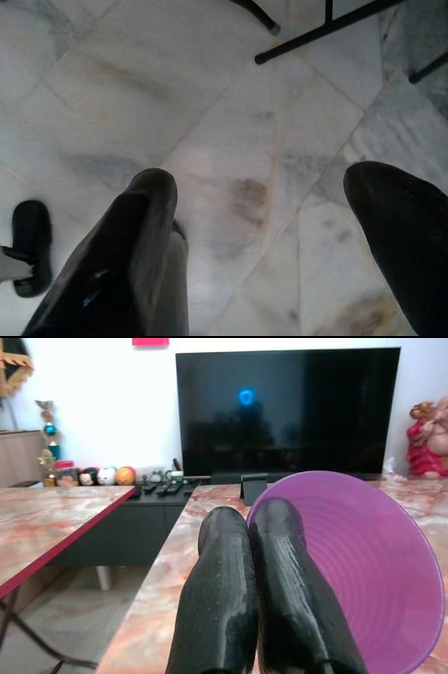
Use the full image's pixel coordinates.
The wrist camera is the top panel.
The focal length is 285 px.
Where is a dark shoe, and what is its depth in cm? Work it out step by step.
Location: (32, 245)
Edge pixels: (32, 200), (32, 297)
Apparent size = 297 - 200 = 97 px
Real size ~ 19.1 cm
Depth = focal length * real size / apparent size = 285 * 19.1 / 97 = 56.1 cm
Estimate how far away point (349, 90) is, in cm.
73.0
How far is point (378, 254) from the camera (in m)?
0.083
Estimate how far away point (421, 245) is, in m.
0.064
